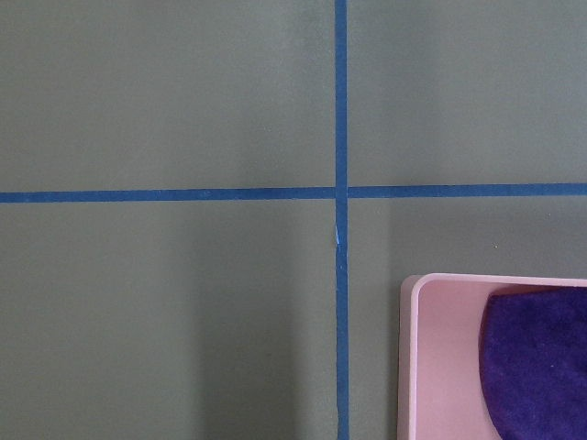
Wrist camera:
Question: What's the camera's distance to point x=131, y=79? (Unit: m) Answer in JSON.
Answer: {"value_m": 0.389}

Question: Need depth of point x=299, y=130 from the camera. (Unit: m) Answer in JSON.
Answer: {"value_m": 0.372}

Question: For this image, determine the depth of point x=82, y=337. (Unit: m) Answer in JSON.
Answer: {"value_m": 0.383}

